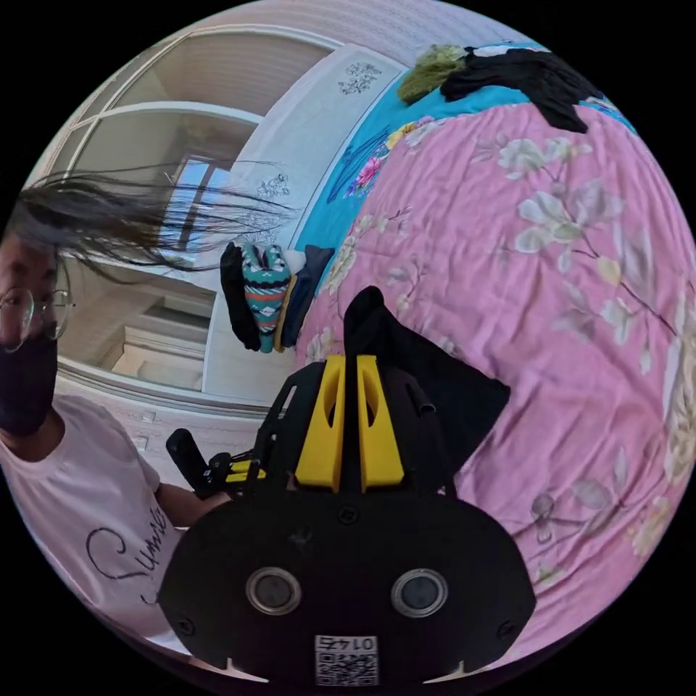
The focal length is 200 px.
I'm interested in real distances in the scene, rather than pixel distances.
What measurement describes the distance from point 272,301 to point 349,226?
13.87 inches

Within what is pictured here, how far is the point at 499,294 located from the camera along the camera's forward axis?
0.622 feet

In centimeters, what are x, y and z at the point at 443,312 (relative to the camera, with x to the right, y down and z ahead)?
(12.9, -5.6, 25.1)

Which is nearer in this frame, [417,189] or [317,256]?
[417,189]

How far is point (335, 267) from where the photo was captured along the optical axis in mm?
588

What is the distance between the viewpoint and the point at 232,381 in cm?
157.3

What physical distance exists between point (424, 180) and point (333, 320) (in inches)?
15.37

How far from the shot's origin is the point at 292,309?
750 mm

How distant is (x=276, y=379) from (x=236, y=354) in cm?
39.9

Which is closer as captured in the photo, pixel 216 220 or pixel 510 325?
pixel 510 325

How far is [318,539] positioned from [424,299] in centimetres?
30.0

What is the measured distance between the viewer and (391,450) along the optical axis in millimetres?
66

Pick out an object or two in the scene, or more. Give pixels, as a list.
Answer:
- black shirt (435, 391)
- quilt (565, 290)
- person (87, 507)
- white headboard (326, 130)

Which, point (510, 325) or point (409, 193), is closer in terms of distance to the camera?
point (510, 325)

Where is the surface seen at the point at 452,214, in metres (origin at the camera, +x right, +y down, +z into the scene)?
(0.169, -0.221, 0.255)

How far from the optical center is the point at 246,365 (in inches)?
60.66

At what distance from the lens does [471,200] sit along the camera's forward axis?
22.5 centimetres

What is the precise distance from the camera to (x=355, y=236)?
0.53 m
